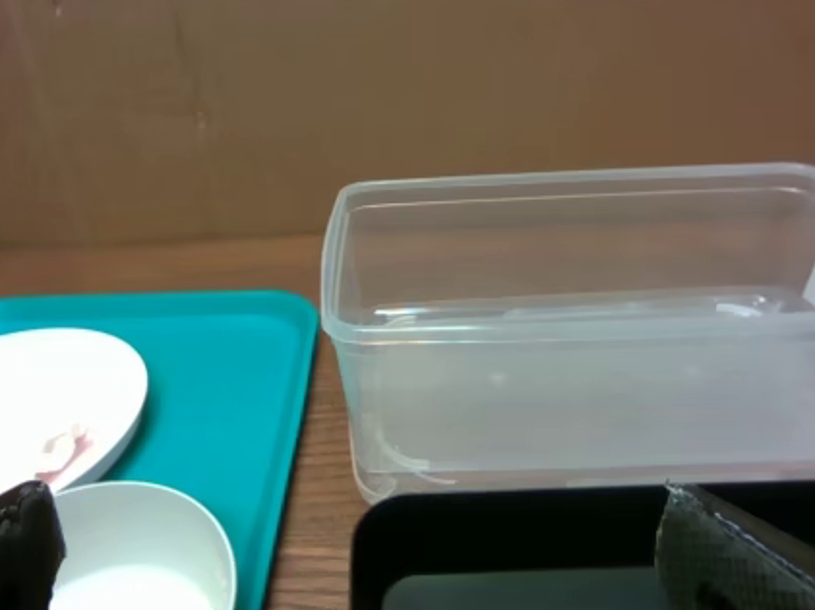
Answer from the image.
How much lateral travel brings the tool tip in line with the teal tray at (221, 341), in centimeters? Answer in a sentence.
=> Seen from the wrist camera, the teal tray at (221, 341) is offset from the fingertips by 10.1 cm left.
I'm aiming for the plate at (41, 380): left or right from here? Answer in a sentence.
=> For alignment with the plate at (41, 380), the direction of travel is left.
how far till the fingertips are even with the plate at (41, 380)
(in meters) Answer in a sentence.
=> The fingertips would draw level with the plate at (41, 380) after a forward move of 0.280 m.
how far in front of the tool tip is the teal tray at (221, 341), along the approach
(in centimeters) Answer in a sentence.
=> Along the tool axis, the teal tray at (221, 341) sits beyond the tool tip by 33.1 cm.
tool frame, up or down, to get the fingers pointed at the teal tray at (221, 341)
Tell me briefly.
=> Move the gripper down.
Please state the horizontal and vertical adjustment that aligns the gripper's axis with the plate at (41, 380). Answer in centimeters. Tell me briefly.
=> It's 21.1 cm left and 15.8 cm down.
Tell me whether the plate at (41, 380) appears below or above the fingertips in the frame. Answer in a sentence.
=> In the frame, the plate at (41, 380) is above the fingertips.
